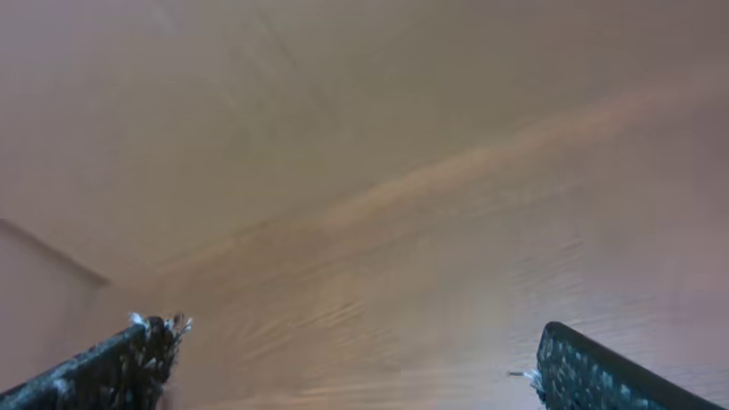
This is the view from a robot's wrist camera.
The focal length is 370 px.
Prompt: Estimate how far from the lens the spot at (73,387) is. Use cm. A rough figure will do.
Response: 6 cm

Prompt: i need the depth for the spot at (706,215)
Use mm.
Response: 419 mm

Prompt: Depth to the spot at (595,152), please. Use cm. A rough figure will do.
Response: 56 cm

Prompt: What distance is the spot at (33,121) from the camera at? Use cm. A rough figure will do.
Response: 68 cm

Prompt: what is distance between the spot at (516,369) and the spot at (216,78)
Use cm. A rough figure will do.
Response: 60 cm

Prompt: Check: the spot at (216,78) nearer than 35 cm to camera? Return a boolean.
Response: False

